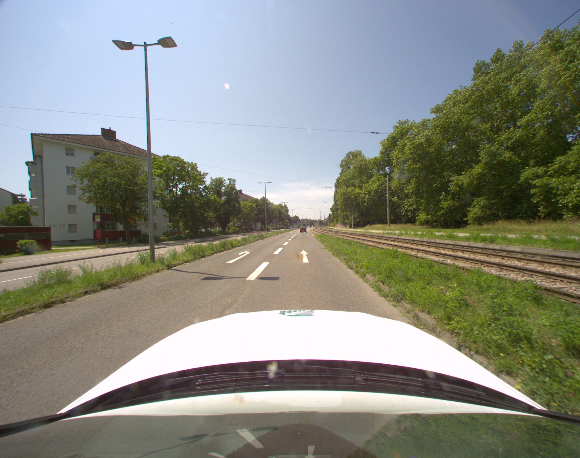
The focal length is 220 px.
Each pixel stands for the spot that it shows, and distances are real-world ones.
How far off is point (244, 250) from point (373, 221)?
48695mm

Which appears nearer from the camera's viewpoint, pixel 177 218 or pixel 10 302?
pixel 10 302

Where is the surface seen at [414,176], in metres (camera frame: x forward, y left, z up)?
(32.52, -18.08, 7.56)

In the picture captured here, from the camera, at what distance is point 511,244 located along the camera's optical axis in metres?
10.8

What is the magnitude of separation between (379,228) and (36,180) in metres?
64.9

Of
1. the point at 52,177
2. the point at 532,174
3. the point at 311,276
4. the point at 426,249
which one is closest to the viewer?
the point at 311,276

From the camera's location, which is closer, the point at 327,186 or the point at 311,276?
the point at 311,276

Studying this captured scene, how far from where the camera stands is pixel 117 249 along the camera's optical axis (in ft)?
61.8

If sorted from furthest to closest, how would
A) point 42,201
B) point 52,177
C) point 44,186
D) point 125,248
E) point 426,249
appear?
point 42,201, point 44,186, point 52,177, point 125,248, point 426,249

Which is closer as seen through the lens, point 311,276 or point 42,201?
point 311,276

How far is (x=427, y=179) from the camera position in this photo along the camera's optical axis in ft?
107

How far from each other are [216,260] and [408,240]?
50.1 ft

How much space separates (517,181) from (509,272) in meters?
26.5

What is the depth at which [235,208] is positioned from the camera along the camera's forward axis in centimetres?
5138

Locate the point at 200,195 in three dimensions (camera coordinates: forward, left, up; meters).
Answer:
(35.97, 15.55, 5.32)

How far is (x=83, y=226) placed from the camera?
31.6 meters

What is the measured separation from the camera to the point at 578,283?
5014 millimetres

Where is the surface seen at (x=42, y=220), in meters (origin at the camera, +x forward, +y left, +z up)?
(34.28, 39.77, 1.12)

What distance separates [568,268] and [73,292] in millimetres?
12935

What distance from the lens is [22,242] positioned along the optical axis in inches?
703

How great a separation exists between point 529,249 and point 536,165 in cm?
2477

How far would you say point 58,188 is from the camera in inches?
1171

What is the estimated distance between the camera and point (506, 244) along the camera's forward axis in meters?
11.0
